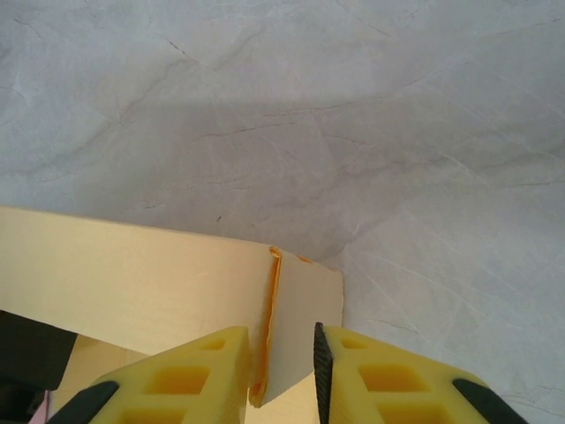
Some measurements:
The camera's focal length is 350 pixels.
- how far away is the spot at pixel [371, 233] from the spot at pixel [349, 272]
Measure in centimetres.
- ~2.4 centimetres
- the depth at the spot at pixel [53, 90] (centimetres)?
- ~28.9 centimetres
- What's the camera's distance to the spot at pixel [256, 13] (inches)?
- ~8.7 inches
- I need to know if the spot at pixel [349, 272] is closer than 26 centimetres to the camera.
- Yep
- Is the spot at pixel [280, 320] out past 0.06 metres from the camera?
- Yep
